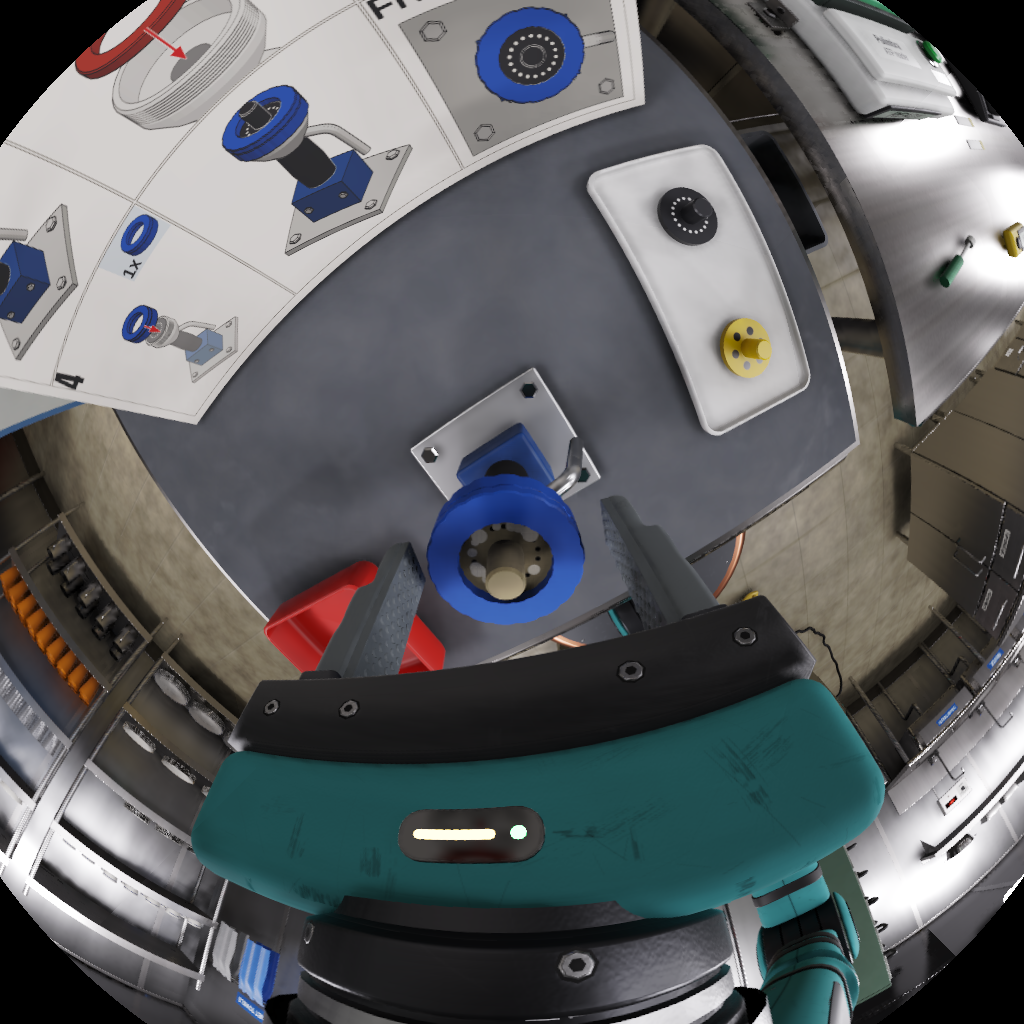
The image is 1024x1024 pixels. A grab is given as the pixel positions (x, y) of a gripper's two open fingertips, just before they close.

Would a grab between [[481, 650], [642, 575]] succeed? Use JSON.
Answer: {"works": false, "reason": "misses"}

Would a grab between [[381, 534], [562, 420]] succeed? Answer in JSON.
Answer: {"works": false, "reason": "slips"}

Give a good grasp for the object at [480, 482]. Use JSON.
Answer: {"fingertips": [[411, 539], [602, 539]]}

